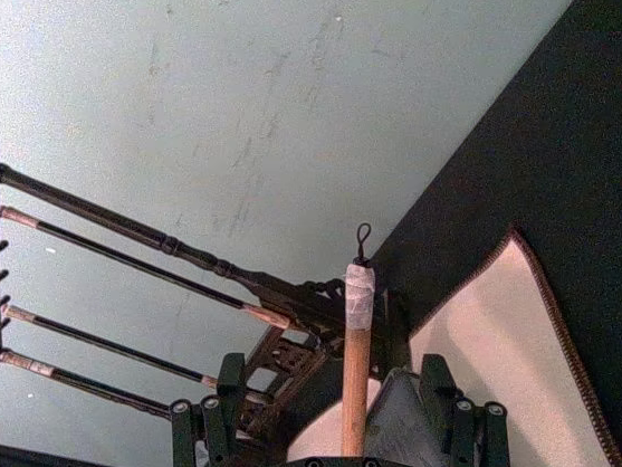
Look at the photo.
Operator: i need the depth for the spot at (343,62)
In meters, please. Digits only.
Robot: 0.381
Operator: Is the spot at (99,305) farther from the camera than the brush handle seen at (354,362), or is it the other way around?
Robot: spot at (99,305)
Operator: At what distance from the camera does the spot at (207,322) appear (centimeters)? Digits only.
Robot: 63.8
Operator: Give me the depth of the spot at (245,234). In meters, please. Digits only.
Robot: 0.520
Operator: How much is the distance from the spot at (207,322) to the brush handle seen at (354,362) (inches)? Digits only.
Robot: 17.6
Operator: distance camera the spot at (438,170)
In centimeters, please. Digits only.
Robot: 43.9
